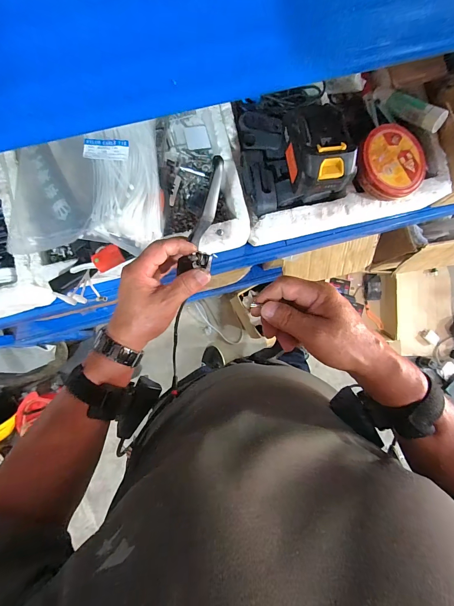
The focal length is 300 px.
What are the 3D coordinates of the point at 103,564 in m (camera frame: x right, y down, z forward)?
(-0.073, 0.155, 0.175)

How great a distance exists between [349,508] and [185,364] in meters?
1.165

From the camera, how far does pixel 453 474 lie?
0.273m

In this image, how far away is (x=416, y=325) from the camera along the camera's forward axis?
4.411 ft

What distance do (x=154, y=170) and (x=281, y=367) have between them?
1.106ft

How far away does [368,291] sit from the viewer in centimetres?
134.4

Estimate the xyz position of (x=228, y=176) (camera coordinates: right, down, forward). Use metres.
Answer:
(0.002, -0.186, 0.435)

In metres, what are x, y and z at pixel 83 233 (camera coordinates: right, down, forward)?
(-0.180, -0.088, 0.372)

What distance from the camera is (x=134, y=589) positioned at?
15.4 centimetres

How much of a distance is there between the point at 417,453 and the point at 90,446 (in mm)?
336

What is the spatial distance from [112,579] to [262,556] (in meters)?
0.083

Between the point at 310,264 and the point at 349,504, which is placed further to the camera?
the point at 310,264

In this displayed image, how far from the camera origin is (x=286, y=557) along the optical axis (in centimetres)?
16.0

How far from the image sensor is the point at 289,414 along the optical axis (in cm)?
30.3

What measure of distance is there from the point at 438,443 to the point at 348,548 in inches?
6.94

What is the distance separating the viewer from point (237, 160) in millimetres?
434

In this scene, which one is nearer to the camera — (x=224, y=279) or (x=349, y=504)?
(x=349, y=504)

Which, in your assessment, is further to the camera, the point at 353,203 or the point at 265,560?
the point at 353,203

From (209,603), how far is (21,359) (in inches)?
39.28

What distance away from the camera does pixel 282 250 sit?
0.505 meters

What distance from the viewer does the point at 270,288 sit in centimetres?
29.9

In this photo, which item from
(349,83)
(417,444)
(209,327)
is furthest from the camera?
(209,327)

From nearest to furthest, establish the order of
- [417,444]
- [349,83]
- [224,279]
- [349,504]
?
1. [349,504]
2. [417,444]
3. [349,83]
4. [224,279]
